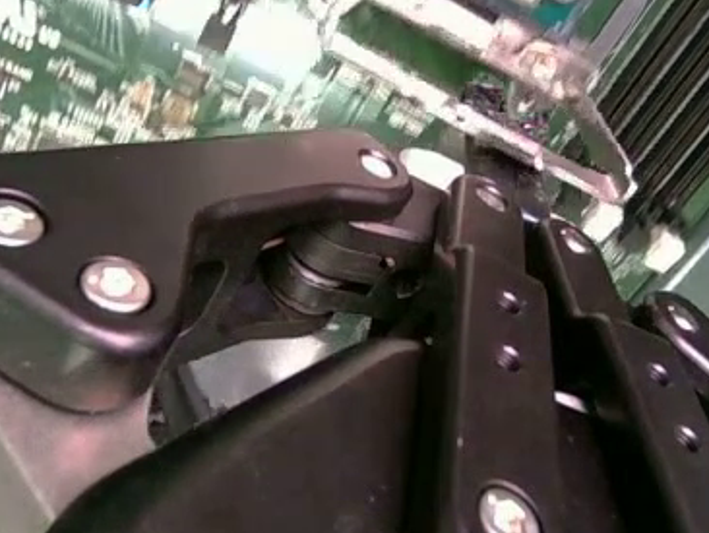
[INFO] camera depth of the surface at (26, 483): 6.7cm
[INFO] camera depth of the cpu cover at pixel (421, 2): 17.4cm
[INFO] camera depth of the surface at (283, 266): 11.4cm
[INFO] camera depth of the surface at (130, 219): 8.2cm
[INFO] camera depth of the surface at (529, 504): 6.6cm
